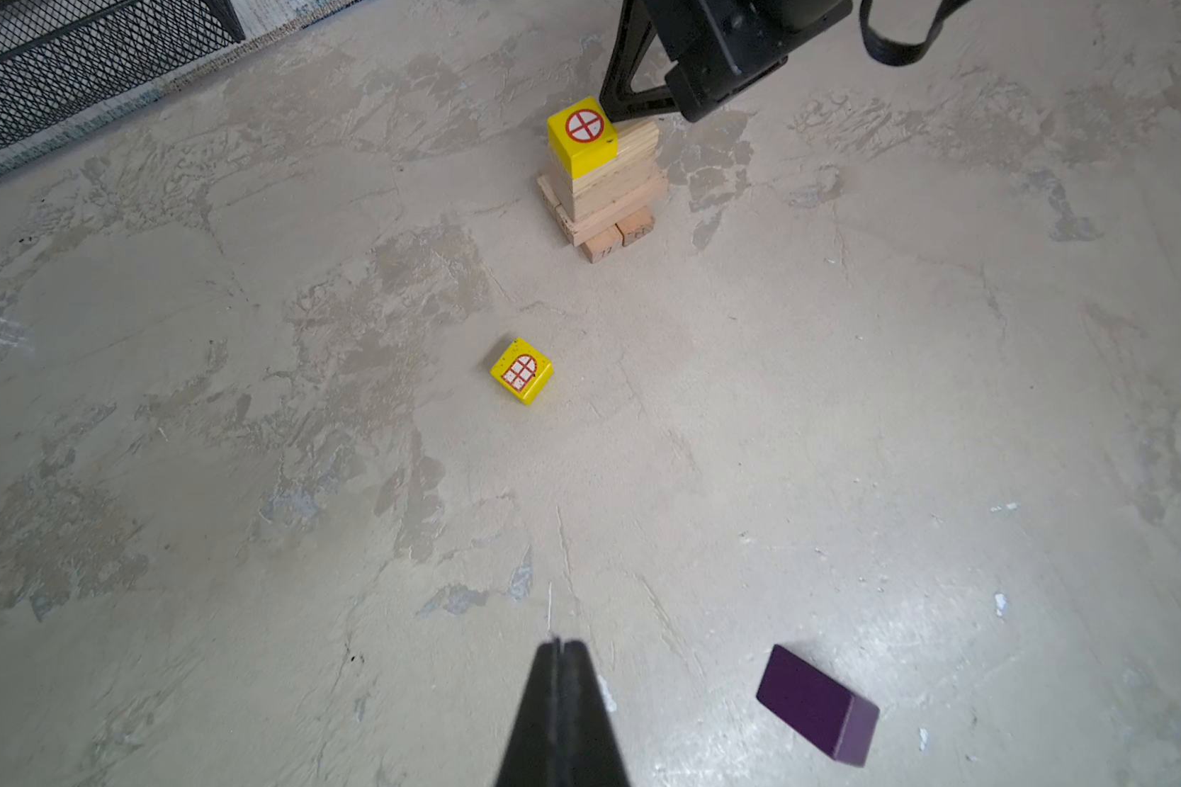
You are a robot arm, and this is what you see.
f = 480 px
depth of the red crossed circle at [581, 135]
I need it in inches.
I'd say 10.1 inches.

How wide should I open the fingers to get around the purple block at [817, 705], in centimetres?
About 3.2 centimetres across.

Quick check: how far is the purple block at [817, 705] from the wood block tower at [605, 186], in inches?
The distance is about 11.2 inches.

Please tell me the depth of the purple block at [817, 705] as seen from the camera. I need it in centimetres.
Depth: 23.7 centimetres.

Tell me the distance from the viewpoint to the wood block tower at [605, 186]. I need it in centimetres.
Approximately 29.4 centimetres.

